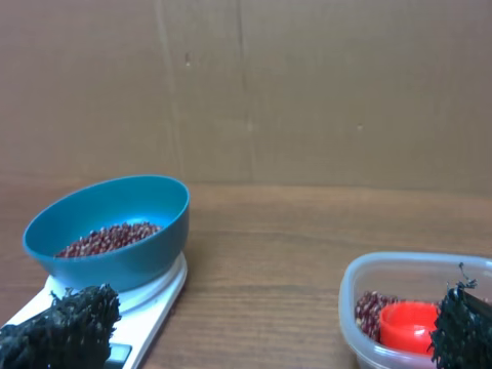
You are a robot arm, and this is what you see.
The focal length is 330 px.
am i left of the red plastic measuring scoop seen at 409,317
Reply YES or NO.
YES

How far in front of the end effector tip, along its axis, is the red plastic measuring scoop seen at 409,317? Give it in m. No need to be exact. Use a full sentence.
The fingertips would draw level with the red plastic measuring scoop seen at 409,317 after a forward move of 0.14 m.

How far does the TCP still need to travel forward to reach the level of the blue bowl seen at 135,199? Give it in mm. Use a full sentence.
Along the tool axis, the blue bowl seen at 135,199 sits beyond the tool tip by 318 mm.

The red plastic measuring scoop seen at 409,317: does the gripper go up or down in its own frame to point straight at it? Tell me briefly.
Shift down.

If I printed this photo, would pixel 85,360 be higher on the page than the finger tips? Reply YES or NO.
NO.

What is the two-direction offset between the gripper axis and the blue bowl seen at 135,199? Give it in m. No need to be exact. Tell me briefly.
The gripper should go 0.19 m left and 0.13 m down.

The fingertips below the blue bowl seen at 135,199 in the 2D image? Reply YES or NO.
YES.

